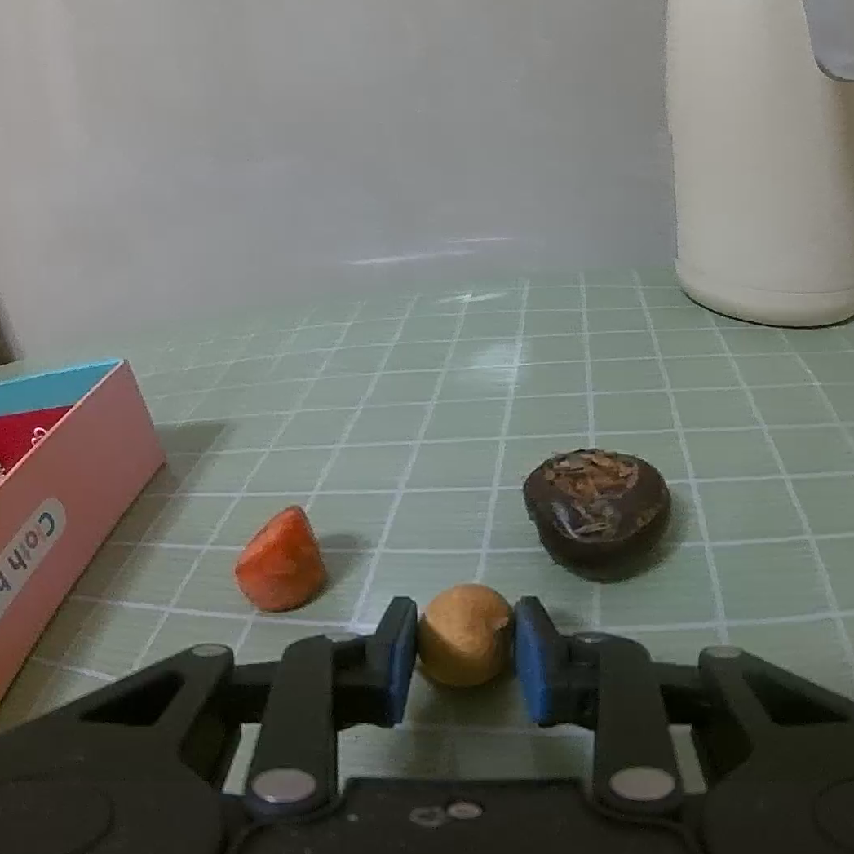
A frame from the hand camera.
The dark wrinkled fruit at pixel (600, 507) is approximately 4 centimetres in width.
Comparing how far the box at pixel (20, 475) and the small tan round fruit at pixel (464, 636) are from the camera, the farther is the box.
The dark wrinkled fruit at pixel (600, 507) lies at roughly 18 centimetres from the camera.
